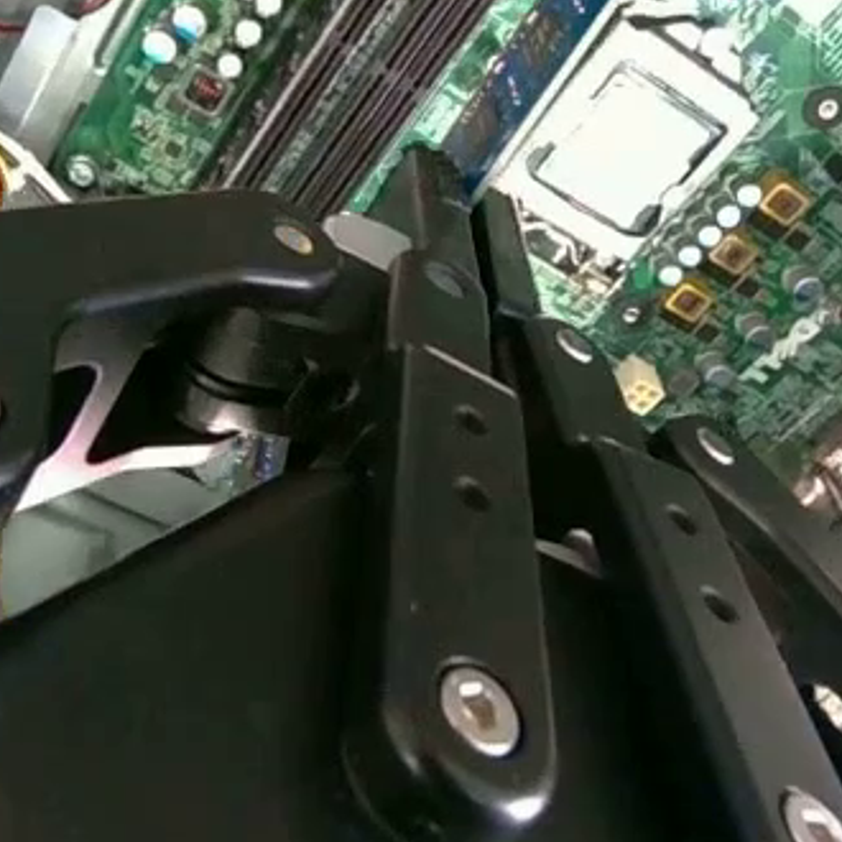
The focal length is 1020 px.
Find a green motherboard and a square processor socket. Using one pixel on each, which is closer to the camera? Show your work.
Green motherboard: at (805, 299), depth ≈ 27.9 cm
Square processor socket: at (644, 121), depth ≈ 25.1 cm
Depths: 25.1 < 27.9
Answer: square processor socket
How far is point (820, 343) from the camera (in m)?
0.294
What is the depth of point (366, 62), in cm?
24.2
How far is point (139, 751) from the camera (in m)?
0.060
